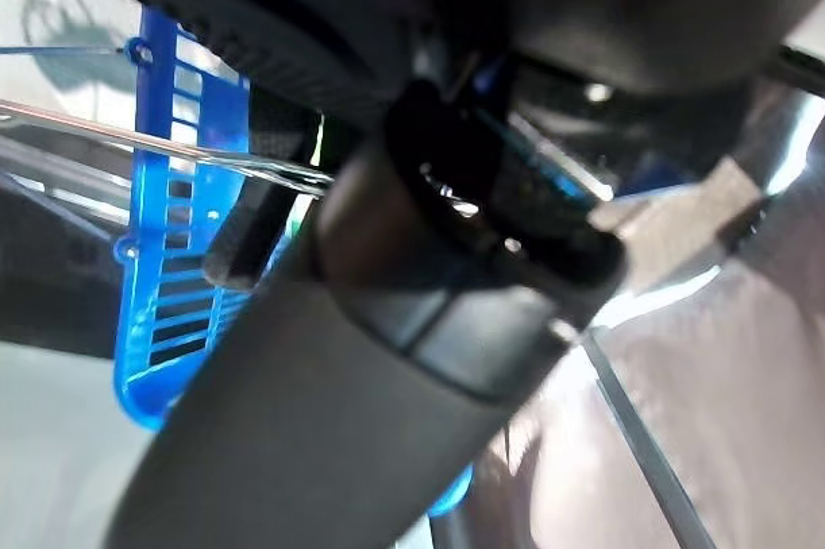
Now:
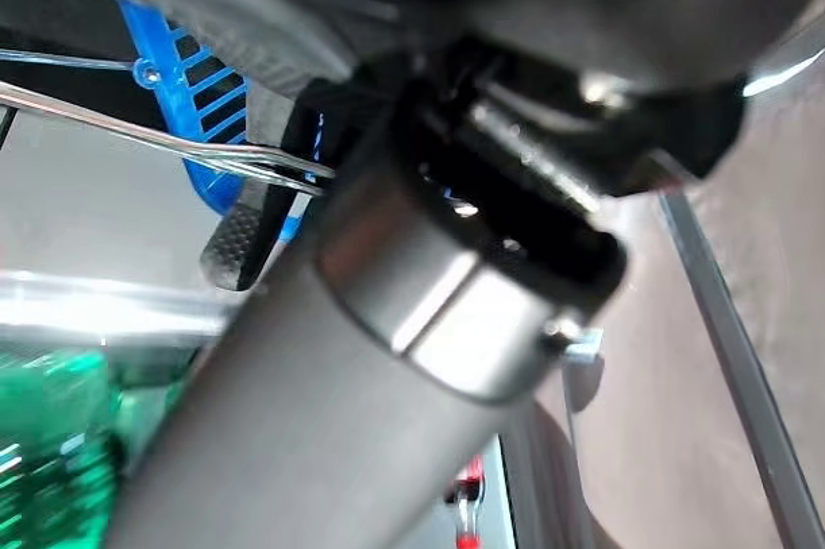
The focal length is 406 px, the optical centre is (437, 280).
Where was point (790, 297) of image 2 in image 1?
[753, 511]
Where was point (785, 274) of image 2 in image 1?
[741, 485]
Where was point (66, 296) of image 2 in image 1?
out of view
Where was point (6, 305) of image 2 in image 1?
out of view
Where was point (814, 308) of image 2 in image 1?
[779, 524]
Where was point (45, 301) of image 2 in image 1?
out of view
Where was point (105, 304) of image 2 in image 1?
out of view
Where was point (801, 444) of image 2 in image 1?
out of view
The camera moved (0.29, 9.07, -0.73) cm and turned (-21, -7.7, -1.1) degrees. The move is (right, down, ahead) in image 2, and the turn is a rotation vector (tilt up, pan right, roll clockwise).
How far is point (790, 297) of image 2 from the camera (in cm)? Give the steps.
Same point in image 1: (753, 511)
Lens distortion: small
Without the rotation = (753, 511) rotated by (21, 7.7, 1.1) degrees = (795, 362)
Disparity in y = 362 - 297 = 65 px
Pixels from centre = 362 - 280 = 82 px
Depth = (focal length · move down - pixels from centre · move ahead) / disparity = (406 · 9.07 - 82 · (-0.73)) / 65 = (3682.42 - (-59.86)) / 65 = 3742.28 / 65 = 57.6 cm
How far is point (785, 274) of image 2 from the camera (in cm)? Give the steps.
Same point in image 1: (741, 485)
Lens distortion: small
Without the rotation = (741, 485) rotated by (21, 7.7, 1.1) degrees = (790, 339)
Disparity in y = 339 - 274 = 65 px
Pixels from centre = 339 - 280 = 59 px
Depth = (focal length · move down - pixels from centre · move ahead) / disparity = (406 · 9.07 - 59 · (-0.73)) / 65 = (3682.42 - (-43.07)) / 65 = 3725.49 / 65 = 57.3 cm
